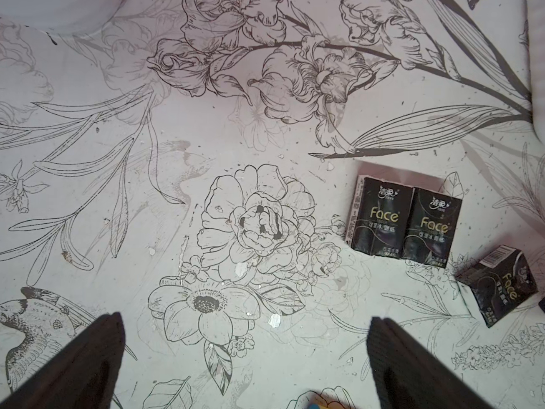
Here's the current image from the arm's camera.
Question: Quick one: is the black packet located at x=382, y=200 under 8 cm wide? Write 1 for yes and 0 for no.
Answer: 1

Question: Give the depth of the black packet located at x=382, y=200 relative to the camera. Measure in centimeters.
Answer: ~24 cm

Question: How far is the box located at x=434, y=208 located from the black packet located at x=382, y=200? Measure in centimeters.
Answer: ~5 cm

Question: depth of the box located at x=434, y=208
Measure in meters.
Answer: ~0.25 m

